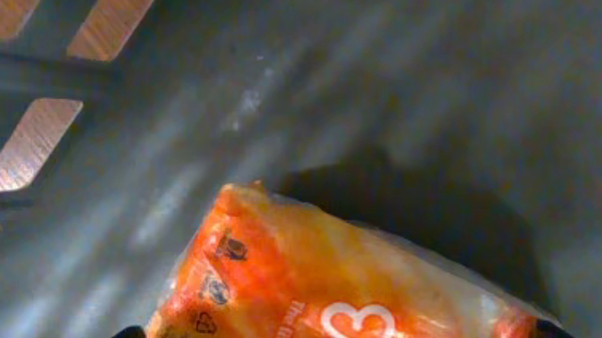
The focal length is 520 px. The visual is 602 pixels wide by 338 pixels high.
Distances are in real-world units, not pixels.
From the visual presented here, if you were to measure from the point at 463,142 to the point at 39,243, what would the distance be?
4.12 inches

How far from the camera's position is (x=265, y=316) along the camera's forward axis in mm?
92

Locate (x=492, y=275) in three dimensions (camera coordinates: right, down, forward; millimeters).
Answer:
(40, 22, 106)

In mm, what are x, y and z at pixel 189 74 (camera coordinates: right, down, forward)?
(-25, -22, 120)

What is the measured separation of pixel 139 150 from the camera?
126 mm

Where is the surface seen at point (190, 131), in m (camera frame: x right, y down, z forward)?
(-0.025, -0.009, 0.123)

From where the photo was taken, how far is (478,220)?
0.348 feet

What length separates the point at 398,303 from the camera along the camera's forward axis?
0.291 feet

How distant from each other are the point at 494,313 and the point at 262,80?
0.07 m

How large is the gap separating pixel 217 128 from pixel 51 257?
0.06 meters

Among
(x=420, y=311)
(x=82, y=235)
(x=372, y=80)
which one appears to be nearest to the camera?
(x=420, y=311)

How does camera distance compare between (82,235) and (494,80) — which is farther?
(82,235)

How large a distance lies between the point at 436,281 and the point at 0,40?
0.08 meters

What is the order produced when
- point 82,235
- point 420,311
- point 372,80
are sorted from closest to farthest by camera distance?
point 420,311 < point 372,80 < point 82,235

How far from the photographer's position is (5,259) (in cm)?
13.2

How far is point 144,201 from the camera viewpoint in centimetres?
12.9

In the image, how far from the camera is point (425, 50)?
106mm

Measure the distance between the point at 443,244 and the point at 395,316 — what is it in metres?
0.03

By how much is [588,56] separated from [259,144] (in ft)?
0.23

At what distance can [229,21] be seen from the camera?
4.58 inches

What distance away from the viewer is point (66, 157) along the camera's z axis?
0.12m

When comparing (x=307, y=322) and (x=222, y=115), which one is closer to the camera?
(x=307, y=322)

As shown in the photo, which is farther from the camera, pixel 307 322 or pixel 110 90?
pixel 110 90
